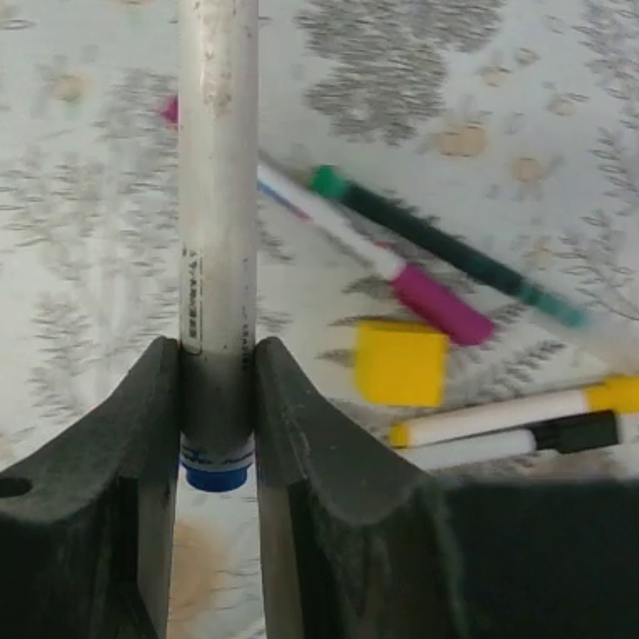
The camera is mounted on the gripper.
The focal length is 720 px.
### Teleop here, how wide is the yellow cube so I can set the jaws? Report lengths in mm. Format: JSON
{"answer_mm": 31}

